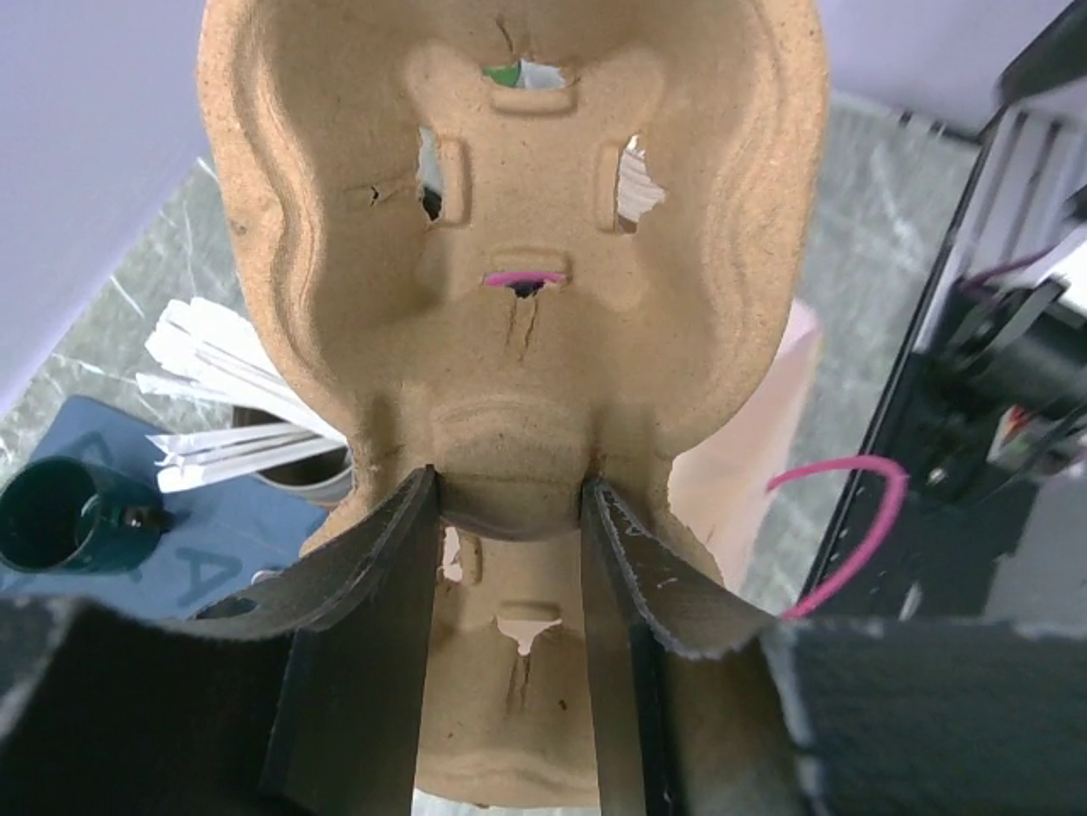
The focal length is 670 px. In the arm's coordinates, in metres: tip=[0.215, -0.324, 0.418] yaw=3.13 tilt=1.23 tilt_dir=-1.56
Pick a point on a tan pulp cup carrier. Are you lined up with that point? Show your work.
Tan pulp cup carrier: at (510, 257)
Going straight down, the gripper lands at: (514, 491)
Error right in the picture ≈ -0.002 m
Error up in the picture ≈ 0.058 m
Picture right, in the arm's axes = (cos(yaw), sin(yaw)) = (cos(3.13), sin(3.13)) = (-1.000, 0.012)
Picture up, in the arm's axes = (-sin(yaw), cos(yaw)) = (-0.012, -1.000)
Move = error right × picture right + error up × picture up = -0.002 × (-1.000, 0.012) + 0.058 × (-0.012, -1.000) = (0.001, -0.058) m
New position = tip + move = (0.215, -0.324) + (0.001, -0.058) = (0.216, -0.382) m
Length of the move = √(0.001² + (-0.058)²) = 0.058 m
Lined up (within 0.02 m)? 0.058 ≥ 0.02, so no
